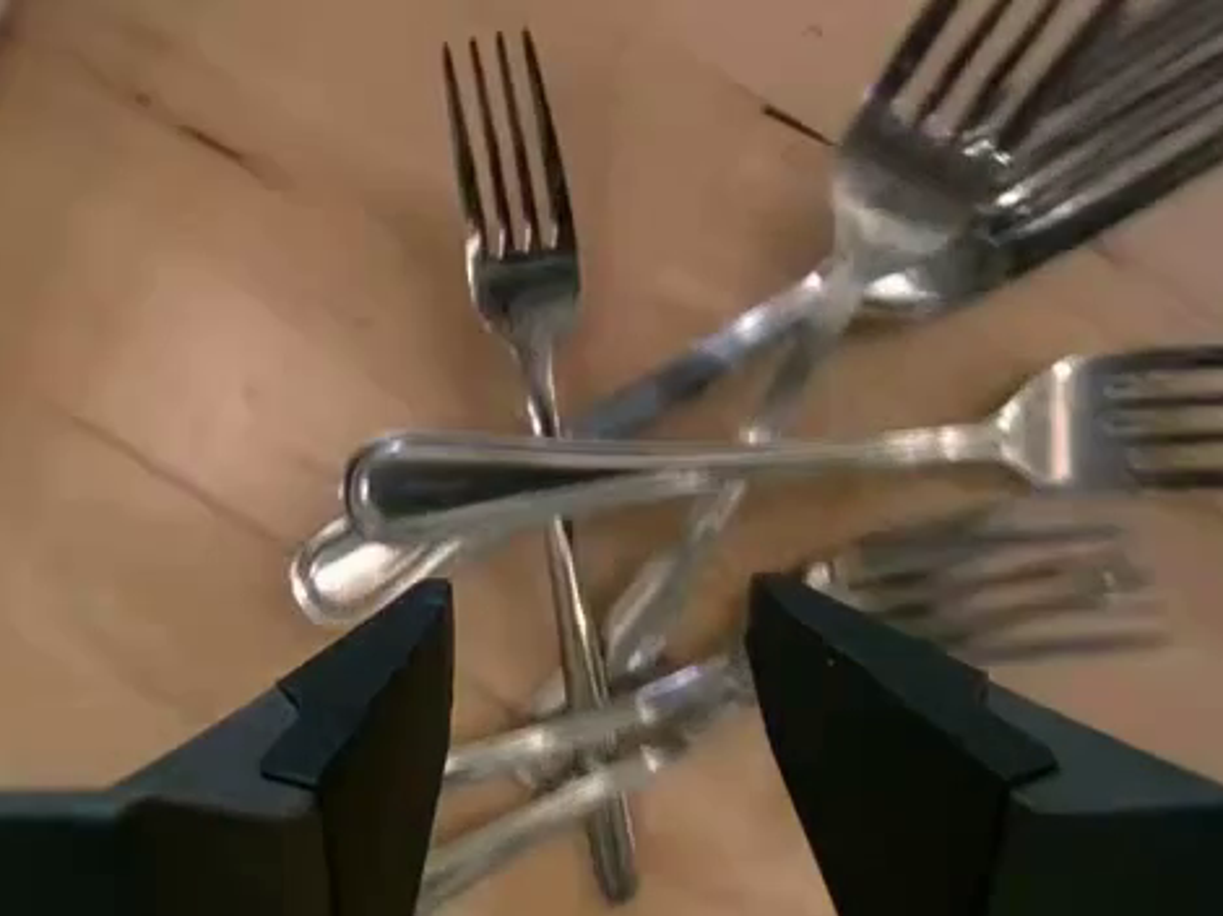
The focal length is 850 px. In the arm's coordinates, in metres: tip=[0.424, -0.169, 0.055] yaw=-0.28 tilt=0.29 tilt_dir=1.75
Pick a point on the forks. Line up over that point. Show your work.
Forks: at (742, 469)
Where the gripper would land: (621, 534)
Error right in the picture ≈ 0.022 m
Error up in the picture ≈ 0.014 m
Picture right, in the arm's axes = (cos(yaw), sin(yaw)) = (cos(-0.28), sin(-0.28)) = (0.961, -0.276)
Picture up, in the arm's axes = (-sin(yaw), cos(yaw)) = (0.276, 0.961)
Move = error right × picture right + error up × picture up = 0.022 × (0.961, -0.276) + 0.014 × (0.276, 0.961) = (0.025, 0.007) m
Goal = tip + move = (0.424, -0.169) + (0.025, 0.007) = (0.449, -0.162) m
Length of the move = √(0.025² + 0.007²) = 0.026 m
Lined up already (within 0.02 m)? 0.026 ≥ 0.02, so no
